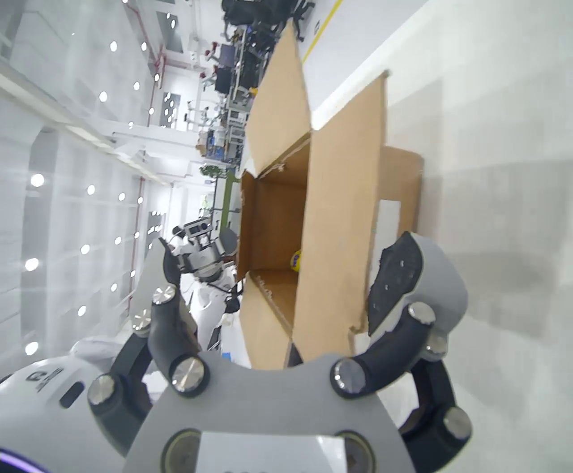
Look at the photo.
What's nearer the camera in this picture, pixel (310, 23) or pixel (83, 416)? Pixel (83, 416) is the nearer one.
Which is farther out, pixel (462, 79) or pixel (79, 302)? Pixel (79, 302) lies farther out.
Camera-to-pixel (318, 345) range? Estimated at 193 millimeters.
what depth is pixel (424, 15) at Close to 264 millimeters.
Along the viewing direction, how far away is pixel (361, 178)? Pixel (361, 178) sits about 151 millimeters away.
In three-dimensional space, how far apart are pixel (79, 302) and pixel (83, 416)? Looks like 7835 millimeters.
